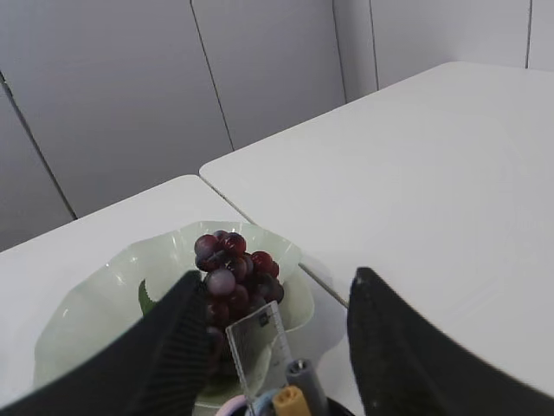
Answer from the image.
1. How far must you still advance to be level with the silver glue tube at [300, 374]? Give it in mm. Digits only.
28
2. In this picture, the silver glue tube at [300, 374] is left of the gripper or right?
right
